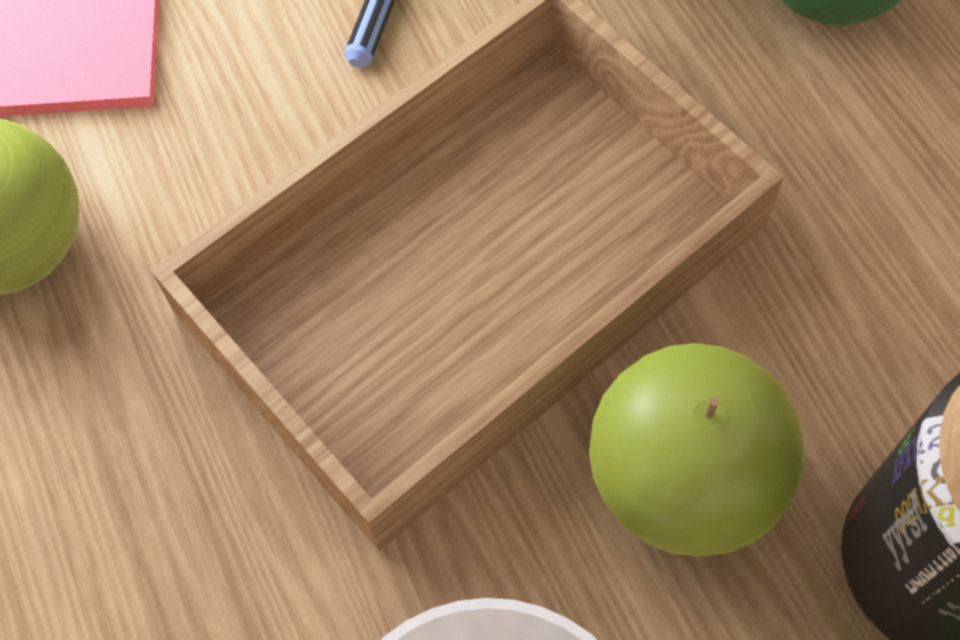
Could you check if the point at (46,219) is closer to the camera than 300 mm? True or false?

false

How far back from the lens is the tray located at (466,256)?

around 459 mm

For this image, is the point at (431,70) less than 1000 mm away from the camera? True or false?

true

Compute the norm of the vector from the point at (431,70) to the tray located at (466,256).

around 67 mm

Would you say the point at (324,571) or the point at (895,549) is farther from the camera?

the point at (324,571)

Could you estimate how far the point at (738,255) is from the camera?

around 460 mm

What depth would a depth sensor at the camera report for the point at (660,399)?

around 375 mm

